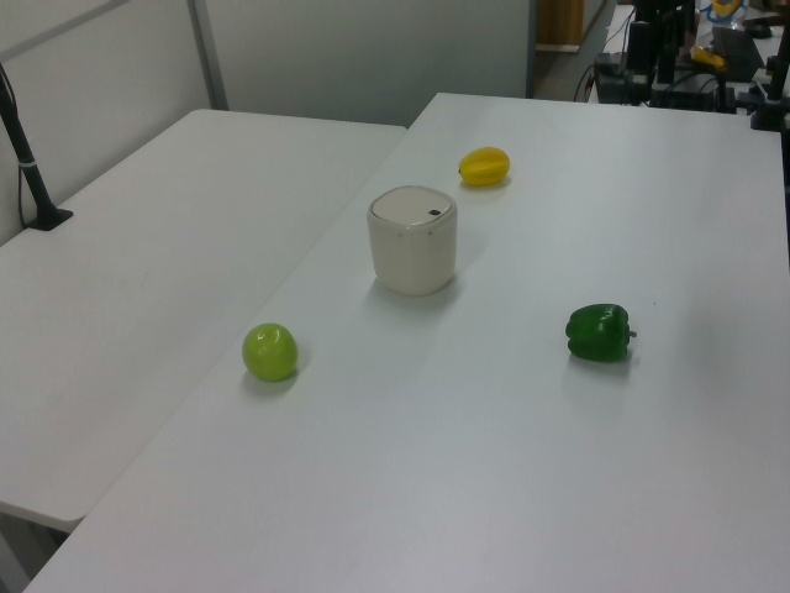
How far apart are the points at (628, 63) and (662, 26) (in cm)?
6.8
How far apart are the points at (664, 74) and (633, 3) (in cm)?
13.2
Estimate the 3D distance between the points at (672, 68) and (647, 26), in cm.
13.6
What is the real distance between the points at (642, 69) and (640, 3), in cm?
8.6
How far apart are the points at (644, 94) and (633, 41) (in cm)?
7.4
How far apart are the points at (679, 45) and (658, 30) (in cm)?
10.1
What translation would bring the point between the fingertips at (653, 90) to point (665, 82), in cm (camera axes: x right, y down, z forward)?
2.7, -2.0, 2.8
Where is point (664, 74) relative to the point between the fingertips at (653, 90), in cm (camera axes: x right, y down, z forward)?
2.4, -2.9, 2.4
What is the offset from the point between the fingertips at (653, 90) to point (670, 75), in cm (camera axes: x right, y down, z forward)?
3.1, -2.6, 2.0
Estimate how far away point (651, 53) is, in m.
0.970
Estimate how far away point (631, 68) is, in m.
0.963
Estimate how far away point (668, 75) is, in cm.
105.5
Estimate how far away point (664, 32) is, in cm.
96.6
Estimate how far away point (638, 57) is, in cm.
98.0
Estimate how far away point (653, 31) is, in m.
0.959
